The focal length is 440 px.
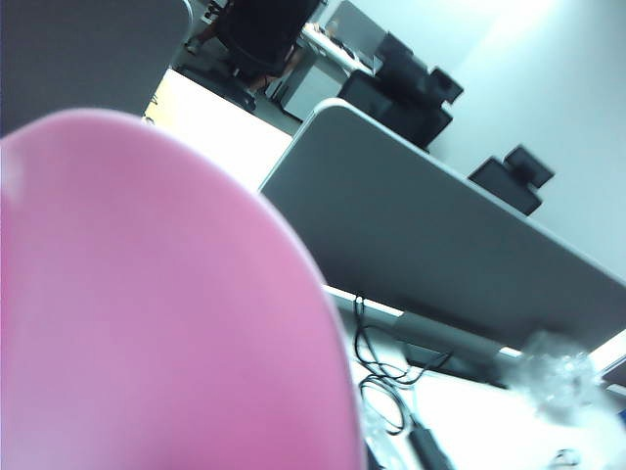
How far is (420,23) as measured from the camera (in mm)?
3900

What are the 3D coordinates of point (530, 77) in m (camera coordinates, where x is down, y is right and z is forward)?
(-1.132, 1.541, 3.252)

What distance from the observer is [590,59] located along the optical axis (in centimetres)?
293.8

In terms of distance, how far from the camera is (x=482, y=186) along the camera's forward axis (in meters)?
2.815

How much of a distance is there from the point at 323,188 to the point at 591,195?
2520 millimetres

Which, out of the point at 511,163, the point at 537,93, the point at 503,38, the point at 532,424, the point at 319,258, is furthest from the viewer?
the point at 503,38

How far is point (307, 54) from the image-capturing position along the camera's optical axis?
3934mm

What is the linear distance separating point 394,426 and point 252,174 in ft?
2.136

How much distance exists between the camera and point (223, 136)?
1.147 m

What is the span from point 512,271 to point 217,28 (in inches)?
107.14

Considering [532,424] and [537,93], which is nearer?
[532,424]

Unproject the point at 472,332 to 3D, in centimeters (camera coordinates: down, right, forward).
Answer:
(24.0, 37.4, 108.3)

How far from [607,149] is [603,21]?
97.4 cm

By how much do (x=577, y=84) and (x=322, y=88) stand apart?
199.2 cm

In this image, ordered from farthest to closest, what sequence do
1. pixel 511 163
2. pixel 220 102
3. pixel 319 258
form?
pixel 511 163
pixel 220 102
pixel 319 258

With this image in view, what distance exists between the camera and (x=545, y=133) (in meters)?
3.020

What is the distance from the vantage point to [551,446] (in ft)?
3.385

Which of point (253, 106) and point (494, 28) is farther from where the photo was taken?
point (494, 28)

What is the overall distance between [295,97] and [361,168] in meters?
3.490

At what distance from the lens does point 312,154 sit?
673 millimetres

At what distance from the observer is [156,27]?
20.28 inches

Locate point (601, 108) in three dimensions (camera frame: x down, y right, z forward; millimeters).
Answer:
(-780, 1757, 2777)

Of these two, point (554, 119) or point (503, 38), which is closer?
point (554, 119)
